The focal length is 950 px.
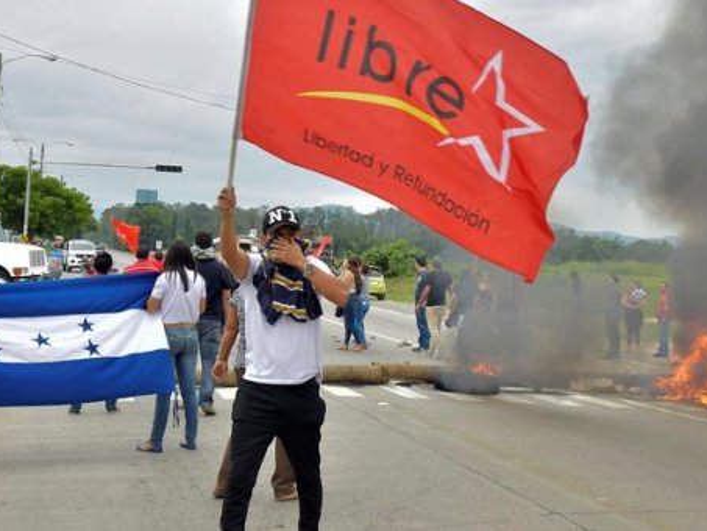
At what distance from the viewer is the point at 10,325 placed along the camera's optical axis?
7436mm

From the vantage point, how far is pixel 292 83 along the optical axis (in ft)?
18.0

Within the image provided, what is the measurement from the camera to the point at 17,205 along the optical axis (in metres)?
79.1

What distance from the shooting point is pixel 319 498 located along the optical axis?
14.8ft

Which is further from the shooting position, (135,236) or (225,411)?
(135,236)

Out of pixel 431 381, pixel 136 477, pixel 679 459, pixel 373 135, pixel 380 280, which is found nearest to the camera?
pixel 373 135

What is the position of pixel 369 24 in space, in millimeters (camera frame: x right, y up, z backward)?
(93, 1438, -5691)

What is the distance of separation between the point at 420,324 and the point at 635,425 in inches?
362

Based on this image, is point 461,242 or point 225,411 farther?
point 225,411

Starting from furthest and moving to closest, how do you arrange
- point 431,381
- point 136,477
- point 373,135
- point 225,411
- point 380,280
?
point 380,280, point 431,381, point 225,411, point 136,477, point 373,135

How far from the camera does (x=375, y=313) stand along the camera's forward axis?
32311mm

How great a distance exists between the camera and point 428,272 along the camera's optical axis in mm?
18840

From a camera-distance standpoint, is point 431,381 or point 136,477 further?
point 431,381

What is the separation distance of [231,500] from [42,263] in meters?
23.6

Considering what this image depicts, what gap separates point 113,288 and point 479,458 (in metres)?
3.27

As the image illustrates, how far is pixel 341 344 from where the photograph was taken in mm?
19298

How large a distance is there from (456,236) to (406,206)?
0.35 meters

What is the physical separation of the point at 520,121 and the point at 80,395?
4.01 meters

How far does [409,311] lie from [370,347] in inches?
632

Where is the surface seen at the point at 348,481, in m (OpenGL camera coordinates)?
(-0.03, -1.53, -6.75)

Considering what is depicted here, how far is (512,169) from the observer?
5.99m

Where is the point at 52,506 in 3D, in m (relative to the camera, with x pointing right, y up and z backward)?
(-1.86, -1.49, -5.90)

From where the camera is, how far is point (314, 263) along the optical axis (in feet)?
14.7
